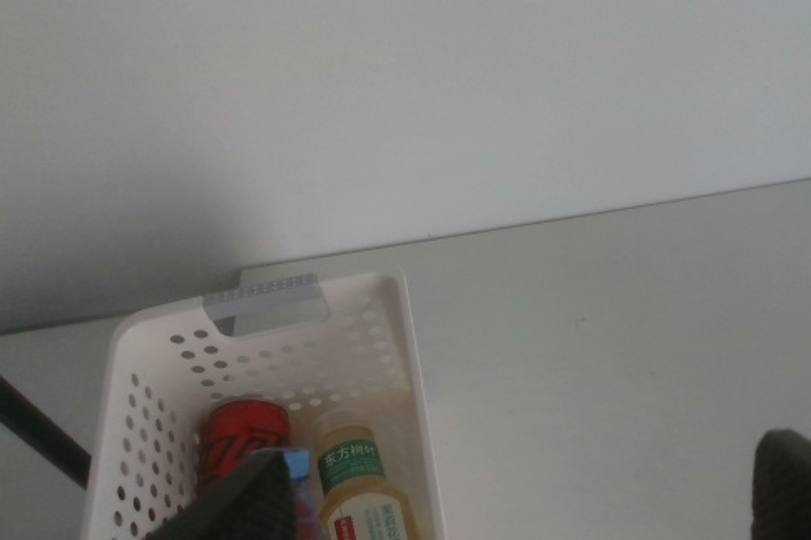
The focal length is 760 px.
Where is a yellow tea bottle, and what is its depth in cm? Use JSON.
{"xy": [367, 525], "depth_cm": 45.4}
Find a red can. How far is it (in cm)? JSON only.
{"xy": [239, 438], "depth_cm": 51.0}
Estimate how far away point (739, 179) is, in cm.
66.0
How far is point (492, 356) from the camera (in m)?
0.60
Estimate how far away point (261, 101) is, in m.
0.54
